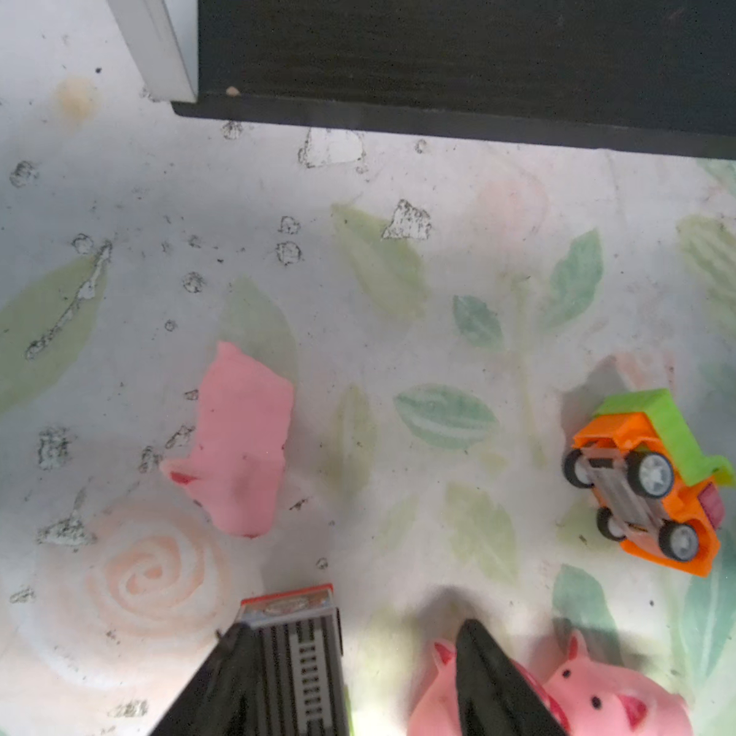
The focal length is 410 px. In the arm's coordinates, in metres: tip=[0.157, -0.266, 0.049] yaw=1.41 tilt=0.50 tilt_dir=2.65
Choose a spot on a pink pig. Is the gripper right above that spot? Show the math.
Pink pig: pixel (227, 473)
Going straight down, the gripper lands at: (334, 562)
Offset right in the image ≈ -0.030 m
Offset up in the image ≈ 0.033 m
Image right, in the arm's axes = (cos(yaw), sin(yaw)) = (cos(1.41), sin(1.41)) = (0.160, 0.987)
Image up, in the arm's axes = (-sin(yaw), cos(yaw)) = (-0.987, 0.160)
Move = offset right × image right + offset up × image up = -0.030 × (0.160, 0.987) + 0.033 × (-0.987, 0.160) = (-0.037, -0.024) m
Goal = tip + move = (0.157, -0.266) + (-0.037, -0.024) = (0.120, -0.290) m
Distance to move = √((-0.037)² + (-0.024)²) = 0.044 m
Lined up (within 0.02 m)? 0.044 ≥ 0.02, so no
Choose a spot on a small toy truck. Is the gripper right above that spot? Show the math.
Small toy truck: pixel (636, 458)
Going straight down, the gripper lands at: (334, 562)
Offset right in the image ≈ 0.086 m
Offset up in the image ≈ 0.033 m
Image right, in the arm's axes = (cos(yaw), sin(yaw)) = (cos(1.41), sin(1.41)) = (0.160, 0.987)
Image up, in the arm's axes = (-sin(yaw), cos(yaw)) = (-0.987, 0.160)
Move = offset right × image right + offset up × image up = 0.086 × (0.160, 0.987) + 0.033 × (-0.987, 0.160) = (-0.019, 0.090) m
Goal = tip + move = (0.157, -0.266) + (-0.019, 0.090) = (0.138, -0.176) m
Distance to move = √((-0.019)² + 0.090²) = 0.092 m
Lined up (within 0.02 m)? 0.092 ≥ 0.02, so no
